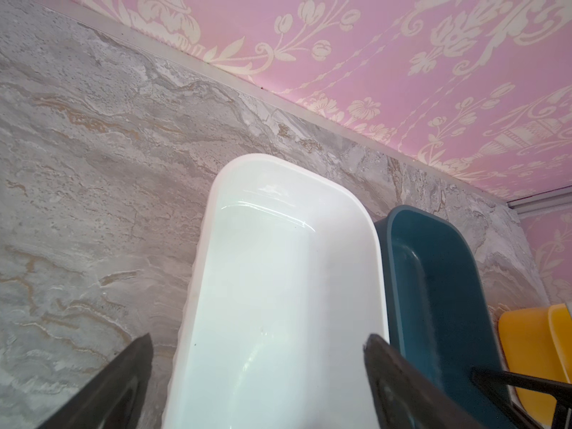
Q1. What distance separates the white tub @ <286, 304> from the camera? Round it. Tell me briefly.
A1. Approximately 23 centimeters.

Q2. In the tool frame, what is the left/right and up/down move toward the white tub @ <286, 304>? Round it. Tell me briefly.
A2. Go 3 centimeters right and 9 centimeters down.

